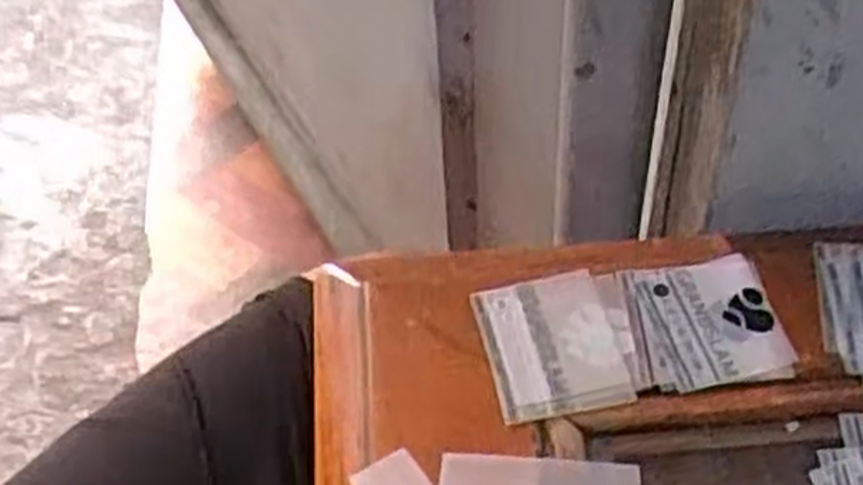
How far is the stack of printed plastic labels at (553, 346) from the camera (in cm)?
44.1
